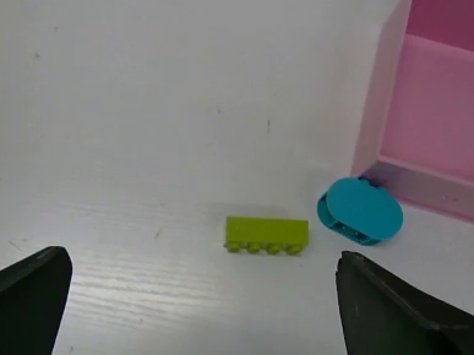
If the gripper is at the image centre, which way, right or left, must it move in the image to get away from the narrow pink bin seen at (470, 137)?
left
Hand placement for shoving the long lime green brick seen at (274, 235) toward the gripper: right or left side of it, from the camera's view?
right
